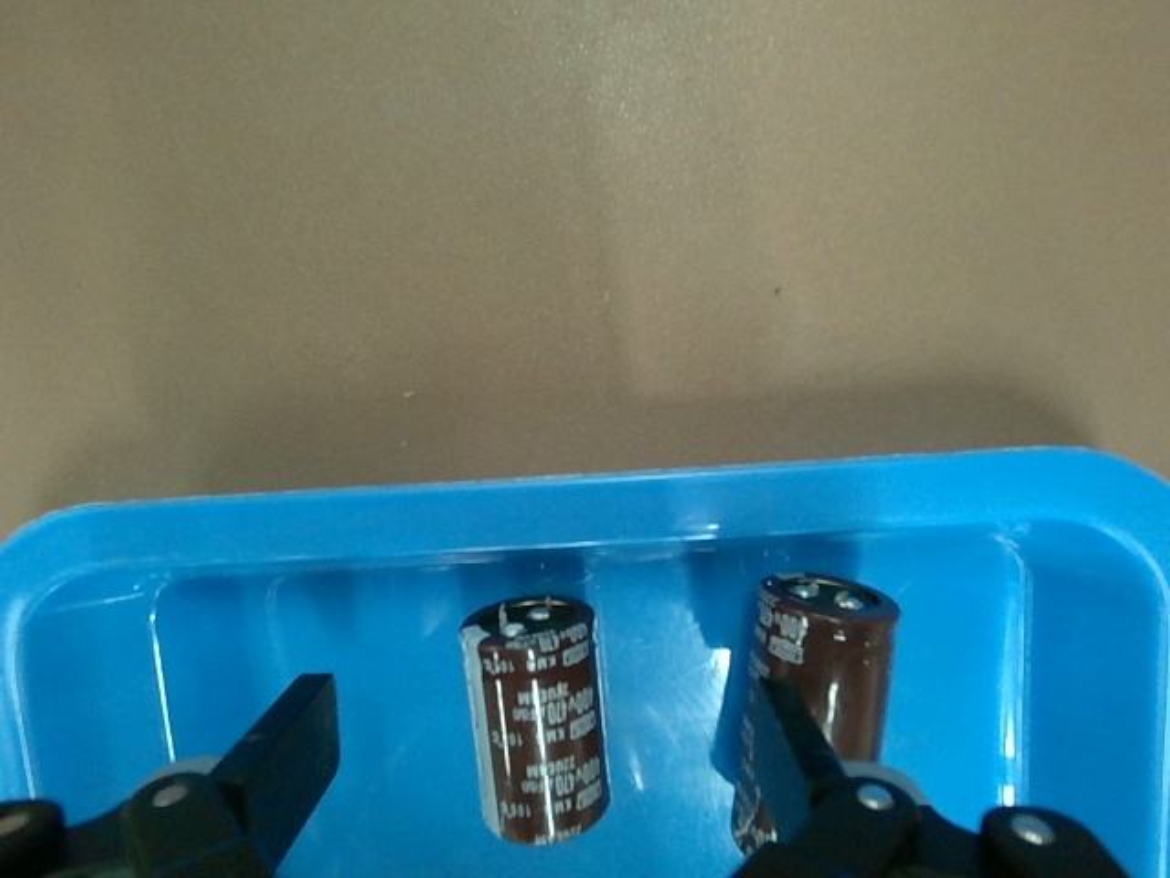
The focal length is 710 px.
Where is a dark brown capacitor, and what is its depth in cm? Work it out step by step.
Position in the image: (531, 648)
Endpoints: (524, 598), (553, 841)
Apparent size = sqrt((553 - 524)^2 + (841 - 598)^2) = 245 px
True size: about 5.2 cm
Distance = focal length * true size / apparent size = 710 * 5.2 / 245 = 15.1 cm
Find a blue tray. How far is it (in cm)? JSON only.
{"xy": [159, 621], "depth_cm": 17.6}
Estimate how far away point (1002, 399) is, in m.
0.166
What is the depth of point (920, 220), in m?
0.161
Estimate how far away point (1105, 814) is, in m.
0.157
